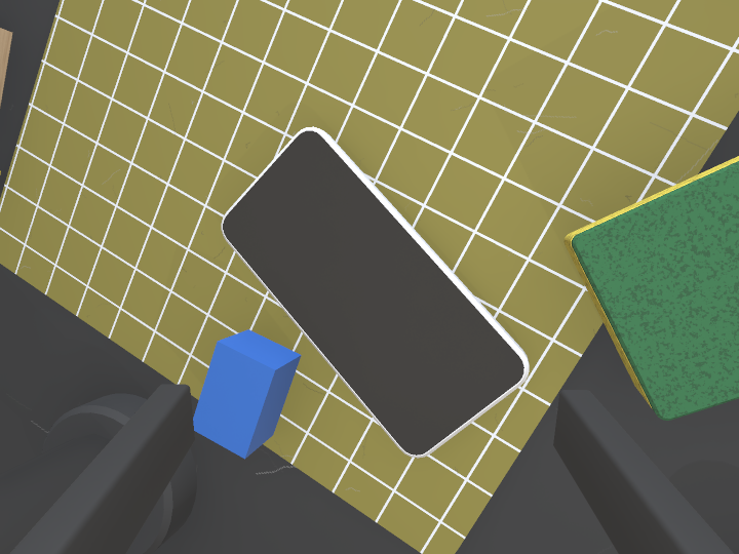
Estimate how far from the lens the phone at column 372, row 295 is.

Close to 0.220 m.

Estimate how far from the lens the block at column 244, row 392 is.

Close to 0.222 m.

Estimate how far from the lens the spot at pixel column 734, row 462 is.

Close to 0.194 m.

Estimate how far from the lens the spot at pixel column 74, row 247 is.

Close to 0.278 m.

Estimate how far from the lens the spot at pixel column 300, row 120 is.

Close to 0.231 m.

